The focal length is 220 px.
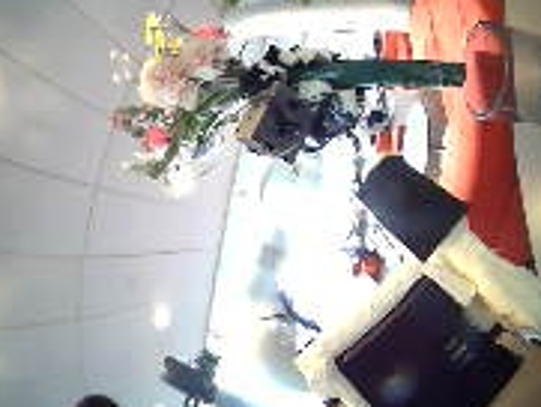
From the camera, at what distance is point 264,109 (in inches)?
8.21

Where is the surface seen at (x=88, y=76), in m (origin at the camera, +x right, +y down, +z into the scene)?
(-1.454, -0.914, 1.258)

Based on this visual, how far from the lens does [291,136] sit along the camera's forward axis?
0.754ft

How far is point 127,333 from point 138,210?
1319mm

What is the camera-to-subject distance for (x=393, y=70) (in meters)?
0.203

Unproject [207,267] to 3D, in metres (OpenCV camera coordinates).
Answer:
(-0.899, 0.956, 3.241)

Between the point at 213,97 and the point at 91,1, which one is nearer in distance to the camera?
the point at 213,97

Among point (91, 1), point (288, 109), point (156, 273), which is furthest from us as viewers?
point (156, 273)

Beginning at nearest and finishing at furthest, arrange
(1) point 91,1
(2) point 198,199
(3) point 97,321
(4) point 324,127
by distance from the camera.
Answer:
(4) point 324,127
(1) point 91,1
(3) point 97,321
(2) point 198,199

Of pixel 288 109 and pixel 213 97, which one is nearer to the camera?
pixel 288 109

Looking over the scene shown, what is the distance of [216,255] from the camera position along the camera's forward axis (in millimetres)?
3416

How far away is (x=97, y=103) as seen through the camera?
1403 mm

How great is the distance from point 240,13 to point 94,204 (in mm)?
3065

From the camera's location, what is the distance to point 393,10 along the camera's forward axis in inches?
72.26

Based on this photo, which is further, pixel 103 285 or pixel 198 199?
pixel 198 199

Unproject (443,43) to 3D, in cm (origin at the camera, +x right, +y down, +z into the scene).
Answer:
(128.6, -107.6, 109.0)

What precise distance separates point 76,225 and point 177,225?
4.014 ft

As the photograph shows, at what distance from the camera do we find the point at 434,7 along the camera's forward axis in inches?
41.71

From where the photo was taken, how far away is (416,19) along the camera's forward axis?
4.925 feet

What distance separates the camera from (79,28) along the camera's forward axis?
103.2 centimetres

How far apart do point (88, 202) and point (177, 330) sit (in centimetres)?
207.2

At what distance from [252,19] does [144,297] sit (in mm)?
3759

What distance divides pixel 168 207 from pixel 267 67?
8.035 ft
